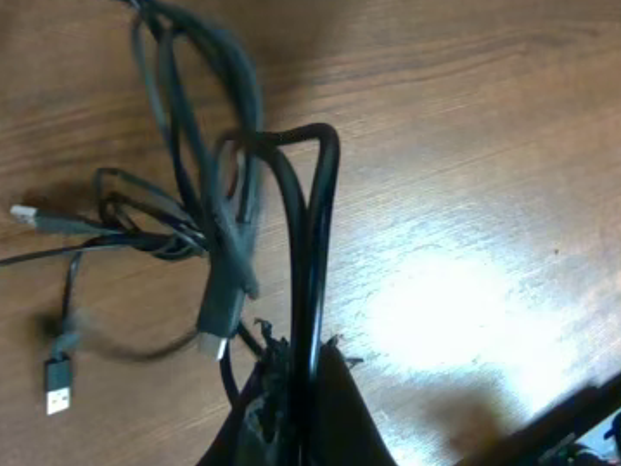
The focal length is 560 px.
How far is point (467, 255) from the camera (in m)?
0.449
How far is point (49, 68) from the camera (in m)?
0.318
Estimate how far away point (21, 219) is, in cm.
31.1
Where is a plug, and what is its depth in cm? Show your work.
Position in the image: (59, 366)
Endpoints: (58, 357), (58, 411)
Span in the image = 411 - 357 = 54 px
Actual span ~ 3.1 cm
Depth = focal length * actual span / span in the image = 560 * 3.1 / 54 = 32.1 cm
